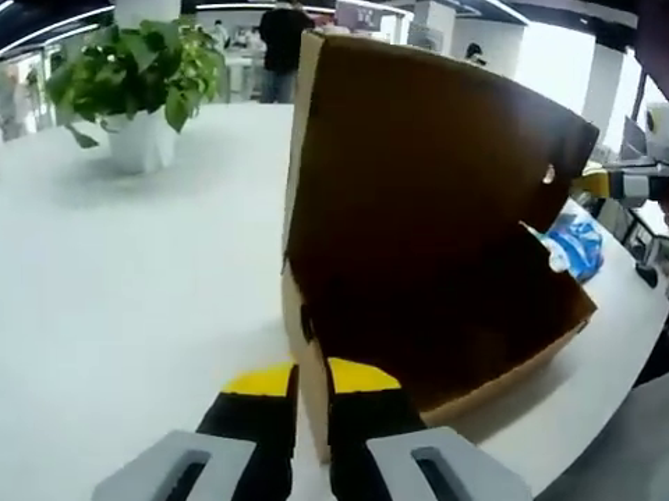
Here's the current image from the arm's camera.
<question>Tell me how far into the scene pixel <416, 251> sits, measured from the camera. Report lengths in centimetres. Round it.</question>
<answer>27 cm</answer>
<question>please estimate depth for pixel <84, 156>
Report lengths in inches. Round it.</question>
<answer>20 in</answer>
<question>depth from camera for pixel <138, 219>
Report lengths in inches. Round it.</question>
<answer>14 in</answer>
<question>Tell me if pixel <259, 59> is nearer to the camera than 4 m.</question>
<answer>yep</answer>
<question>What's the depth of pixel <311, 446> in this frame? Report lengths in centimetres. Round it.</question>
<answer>19 cm</answer>
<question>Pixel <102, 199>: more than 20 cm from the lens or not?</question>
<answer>yep</answer>
